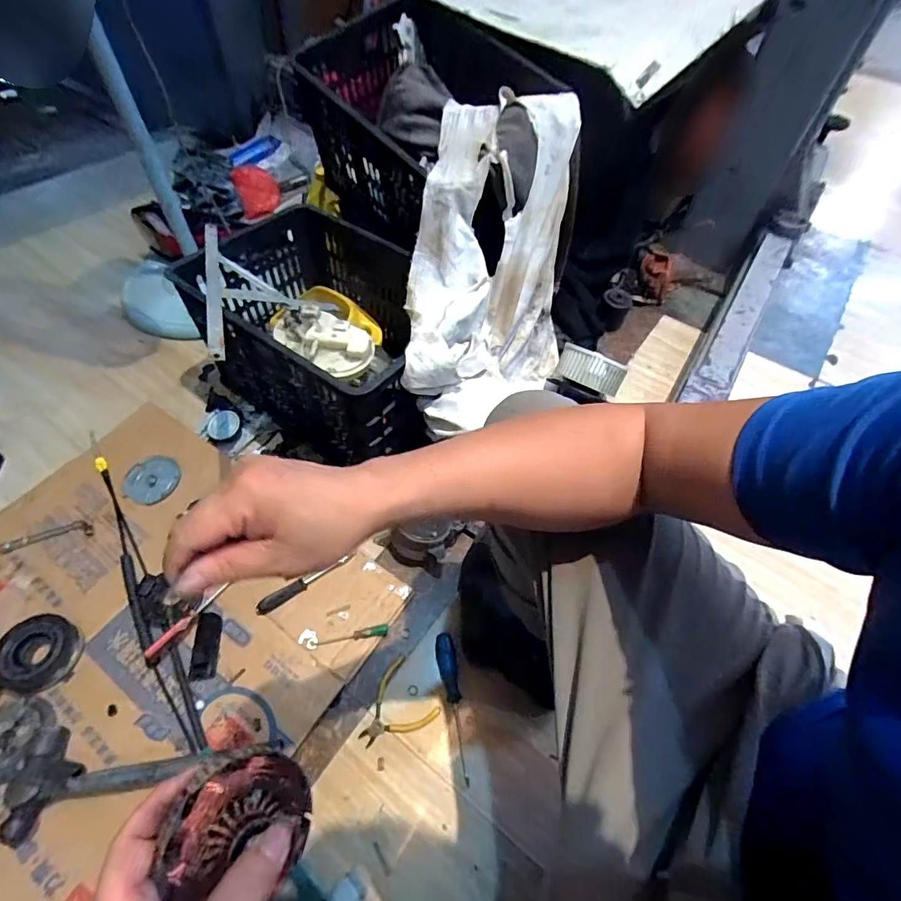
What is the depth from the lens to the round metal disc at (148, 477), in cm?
88.5
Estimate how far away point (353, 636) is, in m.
0.721
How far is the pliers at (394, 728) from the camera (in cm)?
69.8
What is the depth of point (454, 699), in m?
0.673
